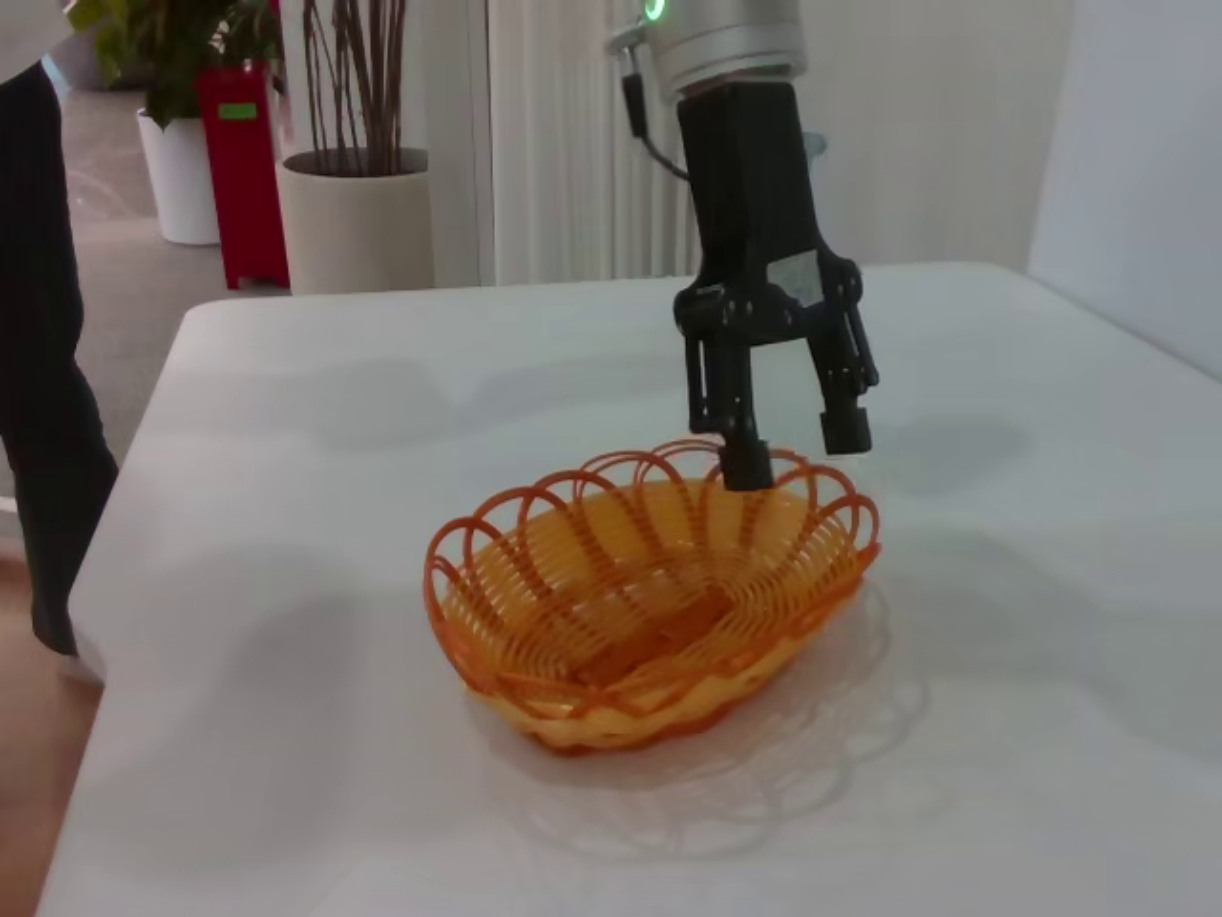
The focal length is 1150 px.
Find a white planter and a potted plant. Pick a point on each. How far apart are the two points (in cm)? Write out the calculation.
White planter: pixel (358, 234), depth ≈ 243.3 cm
Potted plant: pixel (354, 191), depth ≈ 238.1 cm
Offset across the image ≈ 7.6 cm
Depth offset = 243.3 - 238.1 = 5.2 cm
Straight-line distance = √(offset across the image² + depth offset²) = √(7.6² + 5.2²) = 9.2 cm
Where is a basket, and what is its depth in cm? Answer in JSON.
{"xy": [613, 612], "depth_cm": 44.8}
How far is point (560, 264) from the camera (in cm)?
143.4
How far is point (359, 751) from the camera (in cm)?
37.9
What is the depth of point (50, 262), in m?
1.285
